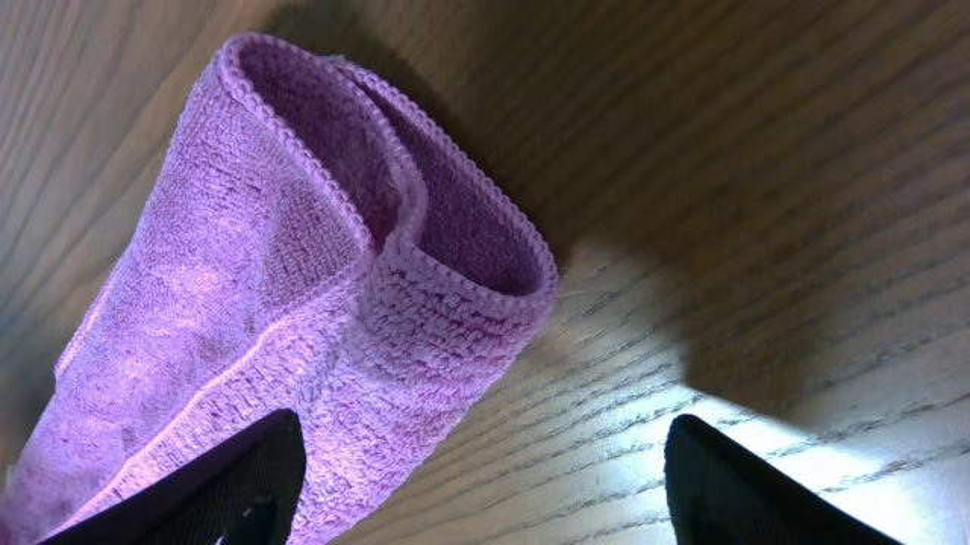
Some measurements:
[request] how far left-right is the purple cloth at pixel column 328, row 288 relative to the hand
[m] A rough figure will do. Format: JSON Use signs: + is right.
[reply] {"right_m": -0.04}
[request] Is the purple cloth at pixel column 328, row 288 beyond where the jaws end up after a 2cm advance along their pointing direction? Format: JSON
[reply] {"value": true}
